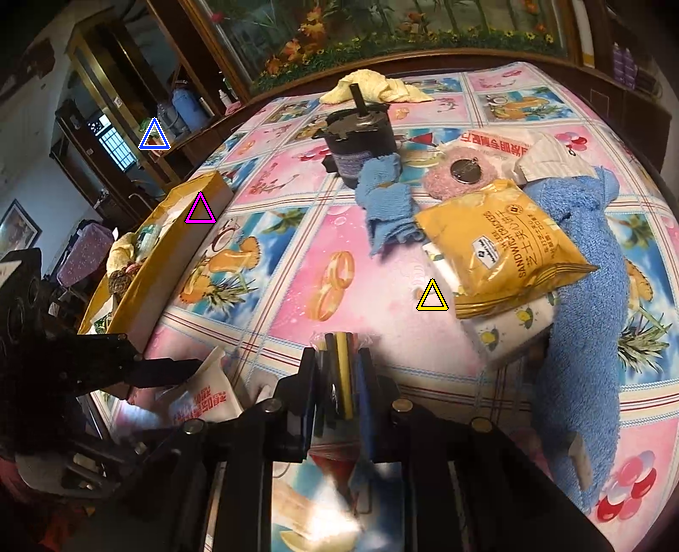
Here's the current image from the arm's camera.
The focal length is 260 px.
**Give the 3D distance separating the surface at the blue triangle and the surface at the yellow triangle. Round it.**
226 centimeters

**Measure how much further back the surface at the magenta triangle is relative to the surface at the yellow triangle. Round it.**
12 centimeters

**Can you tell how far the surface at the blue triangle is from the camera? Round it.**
139 centimeters

